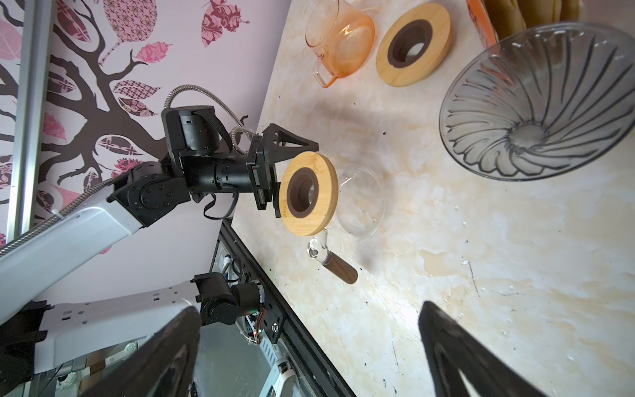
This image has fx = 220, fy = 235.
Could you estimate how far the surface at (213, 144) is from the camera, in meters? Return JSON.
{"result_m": 0.328}
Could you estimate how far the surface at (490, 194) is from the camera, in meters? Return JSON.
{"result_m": 0.238}
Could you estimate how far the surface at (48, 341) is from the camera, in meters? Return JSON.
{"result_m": 0.277}
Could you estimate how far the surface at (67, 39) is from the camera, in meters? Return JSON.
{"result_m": 0.438}
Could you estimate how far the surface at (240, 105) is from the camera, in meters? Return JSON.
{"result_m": 0.678}
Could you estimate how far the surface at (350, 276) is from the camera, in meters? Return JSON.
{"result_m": 0.300}
